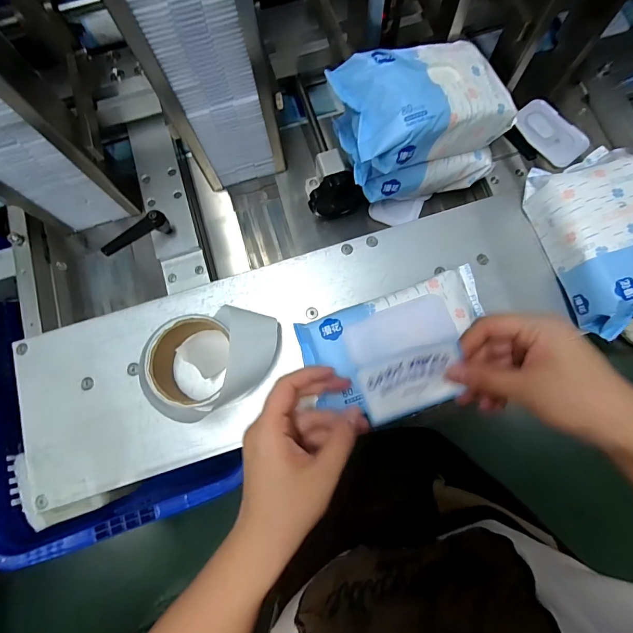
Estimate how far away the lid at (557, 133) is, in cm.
49.5
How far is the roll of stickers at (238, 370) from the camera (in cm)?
36.1
